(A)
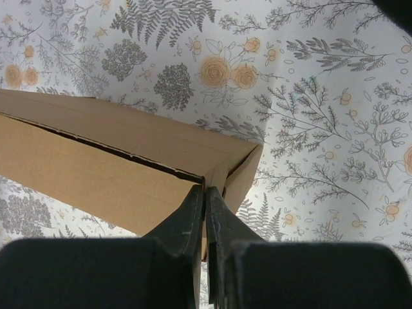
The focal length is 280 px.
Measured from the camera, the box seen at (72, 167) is 0.218 m away.
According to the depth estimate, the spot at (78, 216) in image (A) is 0.476 m from the camera.
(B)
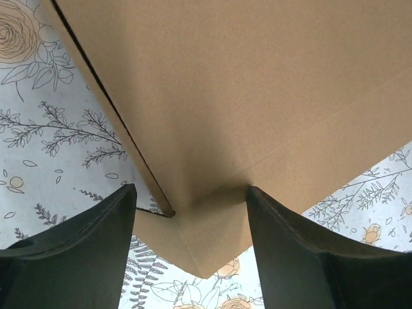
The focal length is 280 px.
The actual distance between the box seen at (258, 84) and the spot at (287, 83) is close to 0.017 m.
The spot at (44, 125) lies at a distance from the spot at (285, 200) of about 0.158 m.
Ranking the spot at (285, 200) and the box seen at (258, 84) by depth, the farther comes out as the spot at (285, 200).
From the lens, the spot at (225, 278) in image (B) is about 0.215 m away.
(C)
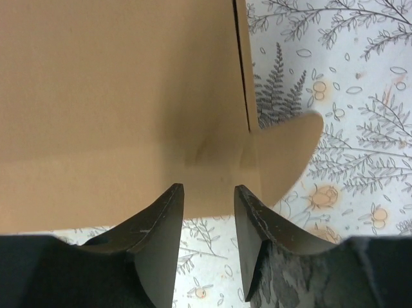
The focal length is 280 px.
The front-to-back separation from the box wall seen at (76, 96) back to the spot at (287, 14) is 0.042 m.
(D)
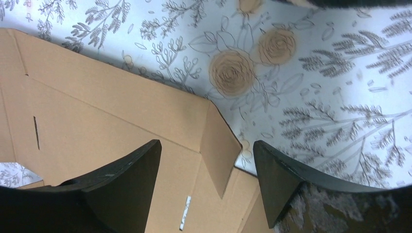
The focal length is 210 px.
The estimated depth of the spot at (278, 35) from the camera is 0.155 m.
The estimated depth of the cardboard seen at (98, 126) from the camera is 0.260 m.
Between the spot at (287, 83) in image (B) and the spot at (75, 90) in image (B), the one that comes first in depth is the spot at (287, 83) in image (B).
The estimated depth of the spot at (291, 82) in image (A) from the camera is 0.335 m.
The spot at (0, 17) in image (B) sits 0.164 m from the camera.
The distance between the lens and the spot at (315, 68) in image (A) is 0.324 m.
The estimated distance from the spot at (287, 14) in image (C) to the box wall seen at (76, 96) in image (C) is 0.153 m.
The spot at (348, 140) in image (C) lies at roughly 0.206 m from the camera.
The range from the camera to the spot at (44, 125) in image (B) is 0.174 m.
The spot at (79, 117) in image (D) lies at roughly 0.267 m from the camera.
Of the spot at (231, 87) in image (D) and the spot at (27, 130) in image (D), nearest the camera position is the spot at (231, 87) in image (D).
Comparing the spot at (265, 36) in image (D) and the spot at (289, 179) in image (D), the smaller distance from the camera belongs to the spot at (289, 179) in image (D).
